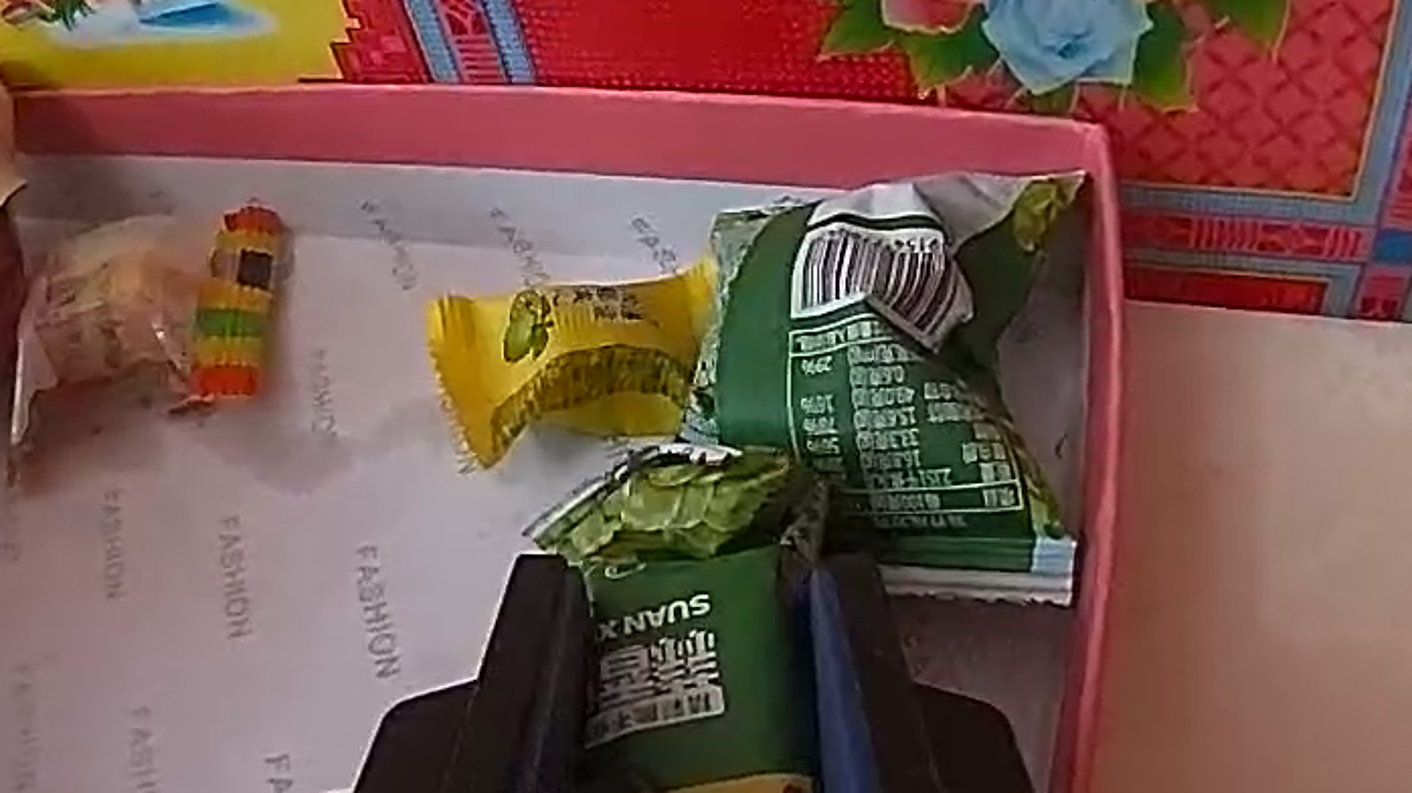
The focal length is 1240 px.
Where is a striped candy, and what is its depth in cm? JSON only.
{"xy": [245, 306], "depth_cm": 20.5}
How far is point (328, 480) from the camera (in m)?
0.184
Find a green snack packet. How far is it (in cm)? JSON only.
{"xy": [690, 721], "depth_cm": 10.7}
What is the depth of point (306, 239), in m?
0.222
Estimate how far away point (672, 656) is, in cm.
11.2
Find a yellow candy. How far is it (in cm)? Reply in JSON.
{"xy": [559, 357], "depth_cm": 17.1}
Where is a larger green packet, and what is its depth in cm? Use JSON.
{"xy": [883, 377], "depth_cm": 13.8}
